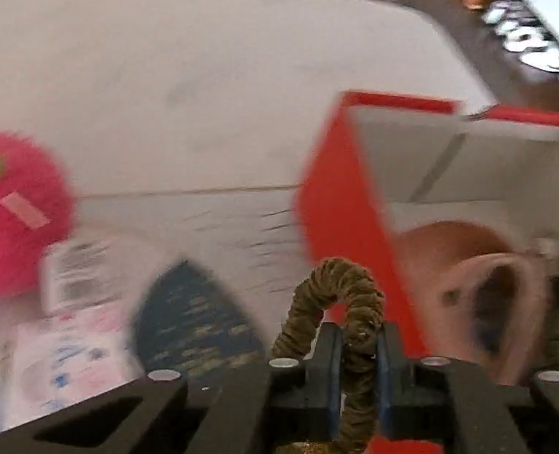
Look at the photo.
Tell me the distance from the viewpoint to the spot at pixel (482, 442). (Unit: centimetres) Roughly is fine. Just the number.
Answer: 7
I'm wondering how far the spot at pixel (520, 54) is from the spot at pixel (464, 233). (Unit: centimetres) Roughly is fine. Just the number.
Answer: 217
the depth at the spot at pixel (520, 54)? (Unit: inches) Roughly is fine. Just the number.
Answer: 84
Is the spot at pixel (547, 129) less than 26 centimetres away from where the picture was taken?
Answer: nope
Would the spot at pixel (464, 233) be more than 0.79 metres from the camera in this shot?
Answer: nope
